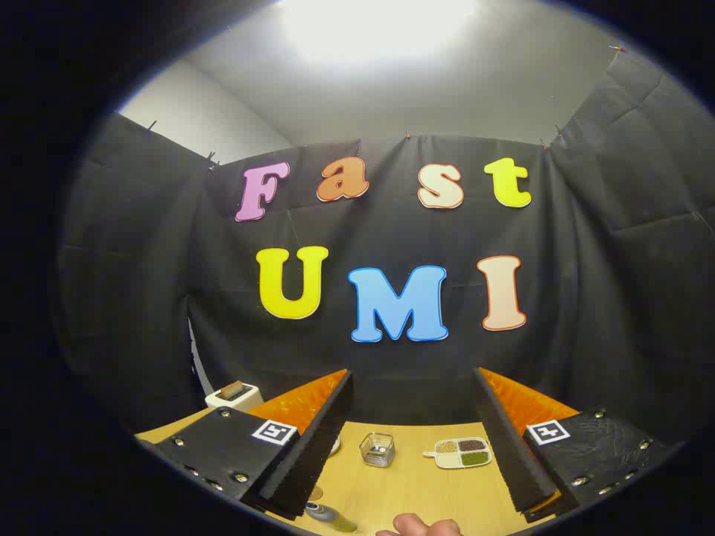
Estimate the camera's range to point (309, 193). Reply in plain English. Approximately 99.9 cm.
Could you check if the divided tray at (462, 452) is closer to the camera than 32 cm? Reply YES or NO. NO
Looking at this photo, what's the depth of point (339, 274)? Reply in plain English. I'd estimate 88.7 cm.
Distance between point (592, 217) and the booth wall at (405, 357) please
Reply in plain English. 89.2 cm or so.
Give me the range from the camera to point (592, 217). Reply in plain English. 53.2 cm from the camera.
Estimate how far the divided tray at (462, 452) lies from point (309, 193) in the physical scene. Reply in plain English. That's roughly 120.0 cm.
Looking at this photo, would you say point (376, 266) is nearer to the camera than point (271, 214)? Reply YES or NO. YES
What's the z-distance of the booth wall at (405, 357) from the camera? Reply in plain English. 77.7 cm, roughly.
